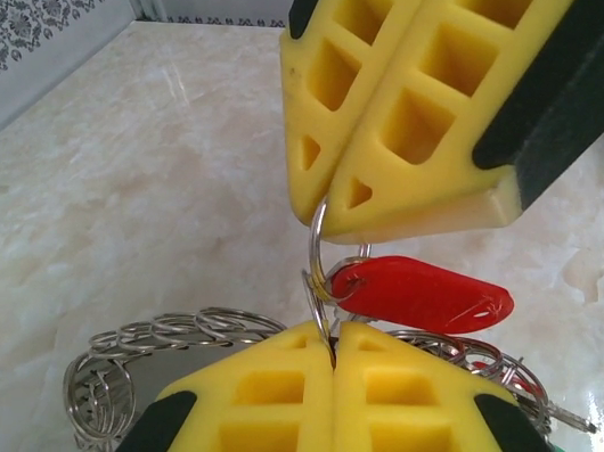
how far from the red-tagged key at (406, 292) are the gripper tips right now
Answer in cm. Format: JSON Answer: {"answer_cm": 2.1}
